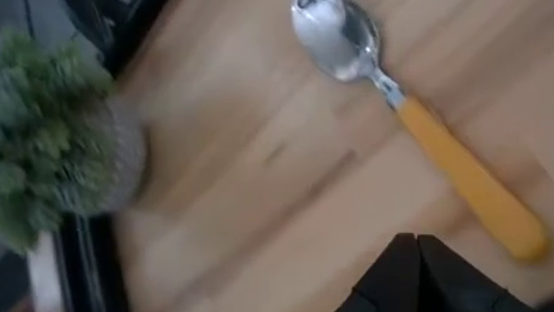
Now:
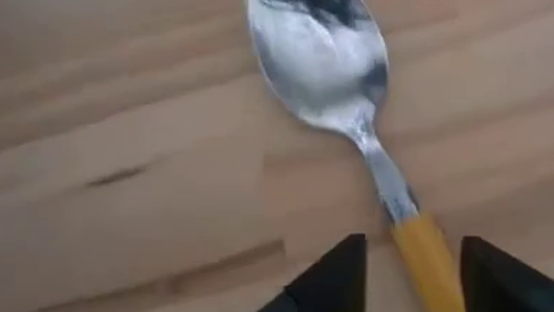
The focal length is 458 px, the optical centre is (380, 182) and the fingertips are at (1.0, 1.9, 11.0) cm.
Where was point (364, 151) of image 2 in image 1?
[375, 81]
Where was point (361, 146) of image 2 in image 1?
[374, 78]
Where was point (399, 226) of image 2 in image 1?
[399, 111]
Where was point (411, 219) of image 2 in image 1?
[403, 104]
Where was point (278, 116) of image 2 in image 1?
[333, 85]
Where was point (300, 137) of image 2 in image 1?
[346, 90]
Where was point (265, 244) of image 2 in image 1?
[346, 154]
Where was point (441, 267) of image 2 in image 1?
[421, 122]
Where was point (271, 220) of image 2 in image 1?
[344, 142]
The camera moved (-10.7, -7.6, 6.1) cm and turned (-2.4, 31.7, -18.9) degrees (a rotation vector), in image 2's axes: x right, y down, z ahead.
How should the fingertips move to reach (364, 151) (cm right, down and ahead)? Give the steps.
In image 1: (375, 81)
Lens distortion: small
With the camera's turn undone = (375, 81) rotated by (2.4, -31.7, 18.9) degrees = (141, 1)
Parallax in x = 141 - 364 = -223 px
Pixels from centre = 141 - 380 = -239 px
Depth = (focal length * move right - pixels from centre * move ahead) / parallax = (458 * (-10.7) - (-239) * 6.1) / (-223) = (-4900.6 - (-1457.9)) / (-223) = -3442.7 / (-223) = 15.4 cm
Right of the camera = (x - centre x) * depth / focal length = (364 - 380) * 15.4 / 458 = -0.5 cm
Down from the camera = (y - centre y) * depth / focal length = (151 - 182) * 15.4 / 458 = -1.0 cm
Offset = (right, down, depth) - fingertips = (-0.5, -1.0, 15.4) - (1.0, 1.9, 11.0) = (-1.5, -2.9, 4.4) cm
Between the fingers? no
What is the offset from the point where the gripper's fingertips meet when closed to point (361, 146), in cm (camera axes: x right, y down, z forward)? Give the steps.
In image 1: (374, 78)
Lens distortion: small
With the camera's turn undone = (374, 78) rotated by (2.4, -31.7, 18.9) degrees = (141, -3)
Parallax in x = 141 - 361 = -220 px
Pixels from centre = 141 - 380 = -239 px
Depth = (focal length * move right - pixels from centre * move ahead) / parallax = (458 * (-10.7) - (-239) * 6.1) / (-220) = (-4900.6 - (-1457.9)) / (-220) = -3442.7 / (-220) = 15.6 cm
Right of the camera = (x - centre x) * depth / focal length = (361 - 380) * 15.6 / 458 = -0.6 cm
Down from the camera = (y - centre y) * depth / focal length = (146 - 182) * 15.6 / 458 = -1.2 cm
Offset = (right, down, depth) - fingertips = (-0.6, -1.2, 15.6) - (1.0, 1.9, 11.0) = (-1.6, -3.1, 4.6) cm
Between the fingers? no
